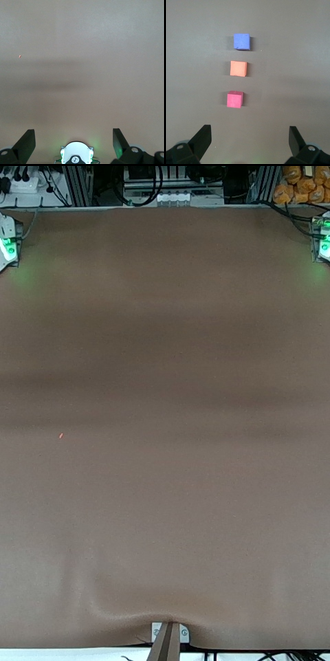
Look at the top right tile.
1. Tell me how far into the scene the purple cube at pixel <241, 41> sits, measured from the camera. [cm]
About 53.3 centimeters.
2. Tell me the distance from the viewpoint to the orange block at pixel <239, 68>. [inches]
I'd say 21.6 inches.
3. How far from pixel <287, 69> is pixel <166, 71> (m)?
It comes to 0.553 meters.
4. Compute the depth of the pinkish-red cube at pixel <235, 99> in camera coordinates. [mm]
575 millimeters.
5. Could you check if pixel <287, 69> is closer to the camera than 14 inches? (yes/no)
no
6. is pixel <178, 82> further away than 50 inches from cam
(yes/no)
no
